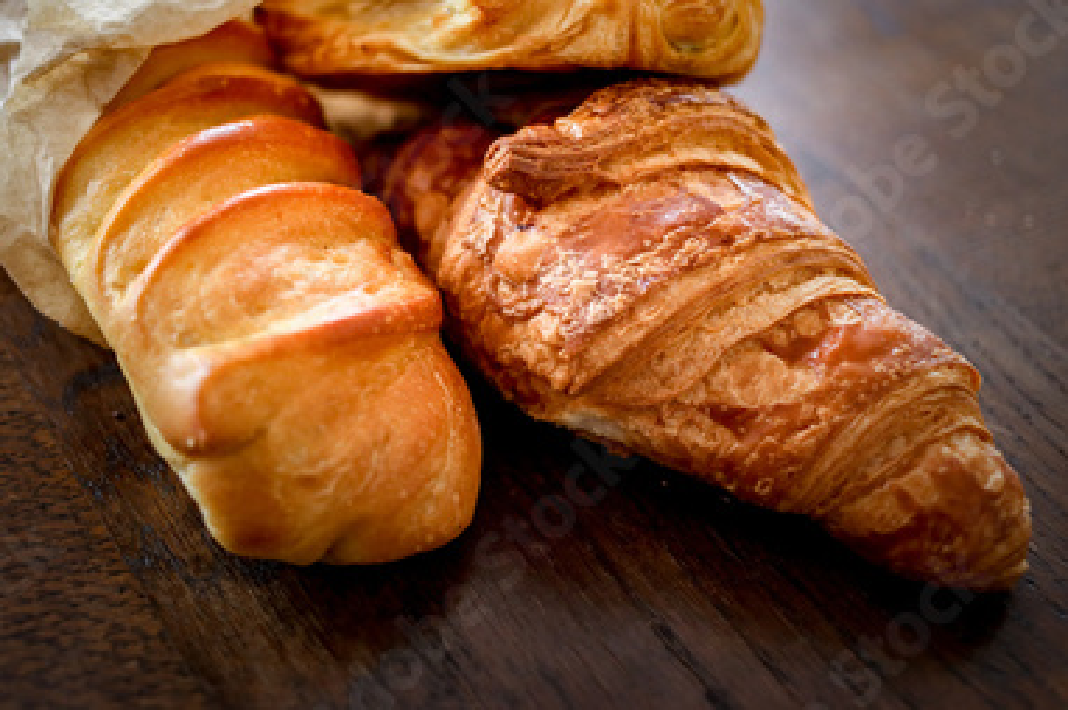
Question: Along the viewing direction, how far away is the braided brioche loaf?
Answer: Roughly 28 cm.

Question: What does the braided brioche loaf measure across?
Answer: Around 5 cm across.

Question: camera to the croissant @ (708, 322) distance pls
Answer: Estimated at 28 cm.

